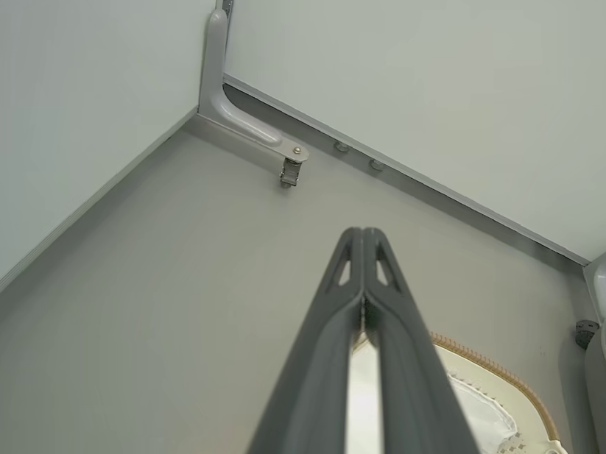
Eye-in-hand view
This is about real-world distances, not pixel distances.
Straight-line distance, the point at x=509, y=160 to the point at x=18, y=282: 79.7 centimetres.
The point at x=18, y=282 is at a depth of 48.7 centimetres.
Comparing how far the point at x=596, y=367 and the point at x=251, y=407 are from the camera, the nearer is the point at x=251, y=407.
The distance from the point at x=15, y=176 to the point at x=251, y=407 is 35.5 centimetres.
